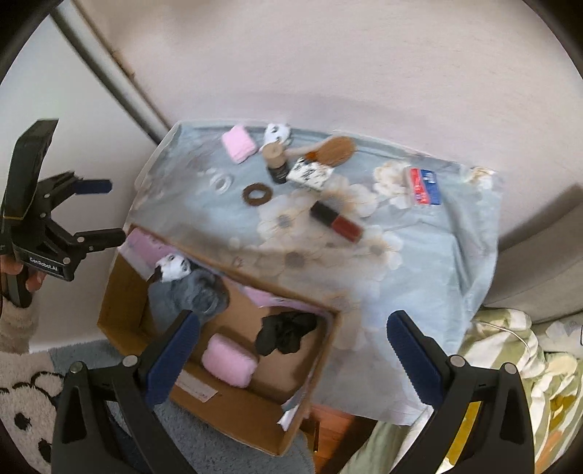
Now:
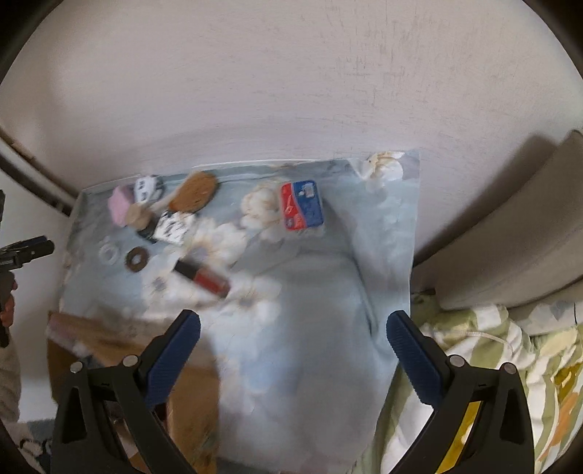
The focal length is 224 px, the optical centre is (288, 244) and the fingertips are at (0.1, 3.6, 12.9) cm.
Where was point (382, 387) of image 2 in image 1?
[460, 341]
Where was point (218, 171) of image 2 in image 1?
[357, 141]
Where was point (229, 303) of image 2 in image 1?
[361, 248]
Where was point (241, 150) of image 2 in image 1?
[384, 131]
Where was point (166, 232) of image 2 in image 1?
[303, 176]
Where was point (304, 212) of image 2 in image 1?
[429, 192]
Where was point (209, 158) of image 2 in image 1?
[349, 127]
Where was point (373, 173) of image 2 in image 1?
[472, 180]
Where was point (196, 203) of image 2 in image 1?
[339, 160]
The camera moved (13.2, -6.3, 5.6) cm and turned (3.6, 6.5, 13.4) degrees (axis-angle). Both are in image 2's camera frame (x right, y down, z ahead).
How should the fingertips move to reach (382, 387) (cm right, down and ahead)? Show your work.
Same point in image 1: (460, 341)
Lens distortion: too large to triangulate
Depth by eye: about 16.9 cm
Right of the camera: about 9.1 cm
Down from the camera: about 13.9 cm
From the fingertips = (right, down, depth) - fingertips = (9.1, 13.9, 16.9) - (0.1, 3.6, 12.9) = (9.0, 10.3, 4.0) cm
Between the fingers? no
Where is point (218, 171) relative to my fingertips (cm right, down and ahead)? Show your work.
Same point in image 1: (357, 141)
Lens distortion: too large to triangulate
Depth by eye: about 29.2 cm
Right of the camera: about -9.9 cm
Down from the camera: about -10.1 cm
From the fingertips = (right, down, depth) - fingertips = (-9.9, -10.1, 29.2) - (0.1, 3.6, 12.9) = (-10.0, -13.7, 16.3) cm
Between the fingers? no
